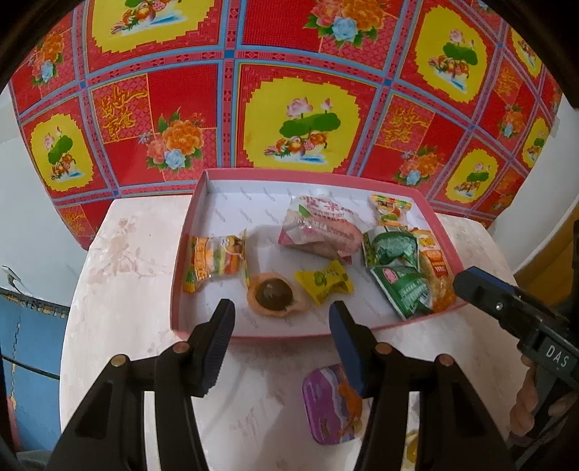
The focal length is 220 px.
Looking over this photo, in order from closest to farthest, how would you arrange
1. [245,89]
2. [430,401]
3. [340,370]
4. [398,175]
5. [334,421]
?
[430,401], [334,421], [340,370], [245,89], [398,175]

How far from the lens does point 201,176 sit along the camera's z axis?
21.0 cm

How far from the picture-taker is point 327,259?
0.204 meters

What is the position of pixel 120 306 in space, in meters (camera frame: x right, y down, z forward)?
(-0.134, 0.050, 0.146)

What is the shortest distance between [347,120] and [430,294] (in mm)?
185

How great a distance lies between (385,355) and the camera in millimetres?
69

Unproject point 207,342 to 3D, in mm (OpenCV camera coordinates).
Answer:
(-29, 38, 79)

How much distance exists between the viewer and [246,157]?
216mm

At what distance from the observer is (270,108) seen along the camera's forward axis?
17.5 centimetres

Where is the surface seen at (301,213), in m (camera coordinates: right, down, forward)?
(0.018, -0.028, 0.186)

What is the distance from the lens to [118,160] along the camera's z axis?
183 mm

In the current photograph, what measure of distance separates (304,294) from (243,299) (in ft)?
0.163

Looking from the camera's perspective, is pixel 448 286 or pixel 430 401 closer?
pixel 430 401

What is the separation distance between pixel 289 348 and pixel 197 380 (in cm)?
10.1

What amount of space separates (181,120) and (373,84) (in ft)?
0.612

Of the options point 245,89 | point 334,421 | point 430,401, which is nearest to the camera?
point 430,401

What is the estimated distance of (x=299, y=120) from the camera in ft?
0.617

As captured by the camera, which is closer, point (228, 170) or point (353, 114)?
point (353, 114)

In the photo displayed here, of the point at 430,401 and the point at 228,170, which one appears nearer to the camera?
the point at 430,401

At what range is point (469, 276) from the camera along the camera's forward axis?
0.103 meters

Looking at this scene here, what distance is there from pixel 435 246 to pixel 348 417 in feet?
0.659

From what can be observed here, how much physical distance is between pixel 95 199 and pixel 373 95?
1.149ft

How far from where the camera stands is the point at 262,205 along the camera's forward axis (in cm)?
23.6
